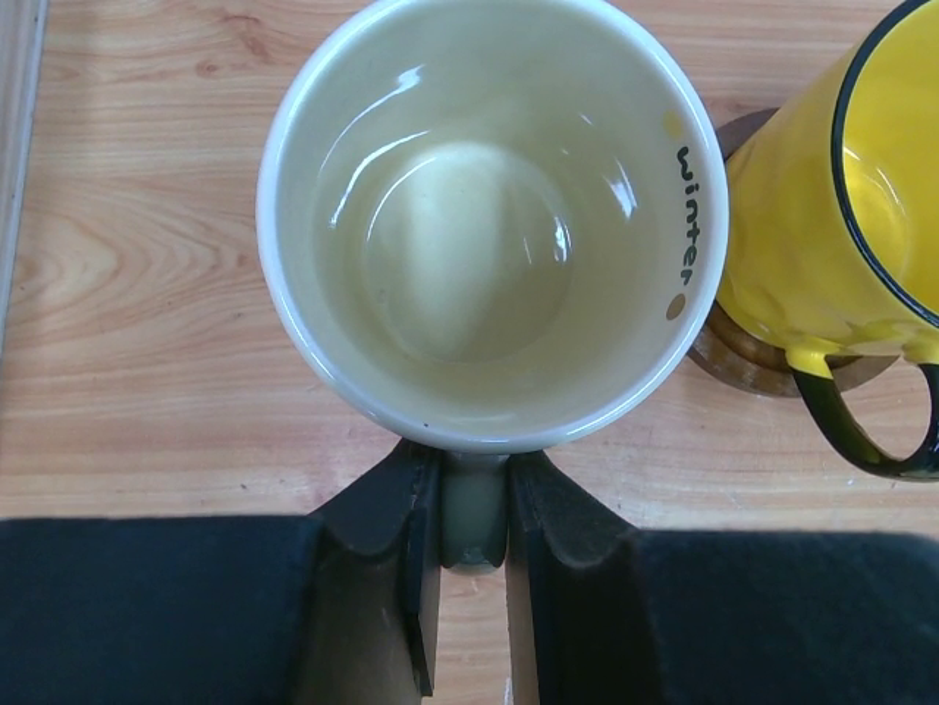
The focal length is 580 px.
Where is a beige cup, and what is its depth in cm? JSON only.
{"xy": [486, 221], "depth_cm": 13.1}
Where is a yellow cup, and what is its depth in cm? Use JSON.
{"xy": [822, 221], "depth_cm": 13.5}
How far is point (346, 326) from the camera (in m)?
0.113
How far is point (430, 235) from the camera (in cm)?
13.0
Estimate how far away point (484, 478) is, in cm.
10.8
